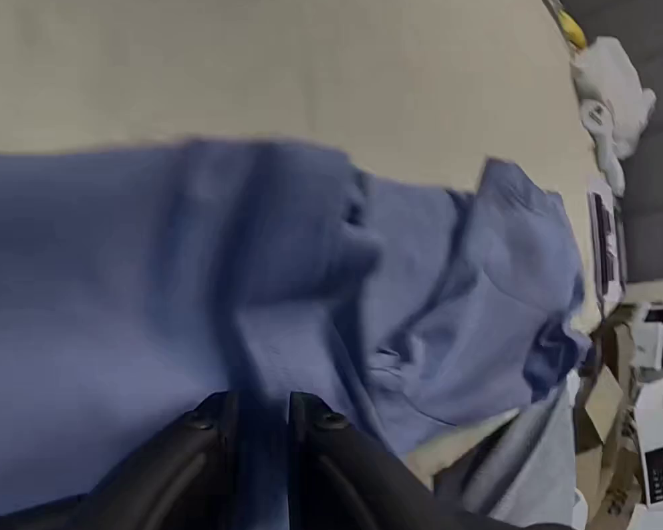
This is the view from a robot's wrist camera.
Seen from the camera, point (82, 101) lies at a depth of 10.4 cm.
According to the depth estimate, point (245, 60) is 14.7 cm from the camera.
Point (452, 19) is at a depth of 27.3 cm.
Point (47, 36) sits 9.5 cm from the camera.
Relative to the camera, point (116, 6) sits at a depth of 11.1 cm.
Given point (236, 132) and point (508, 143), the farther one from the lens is point (508, 143).
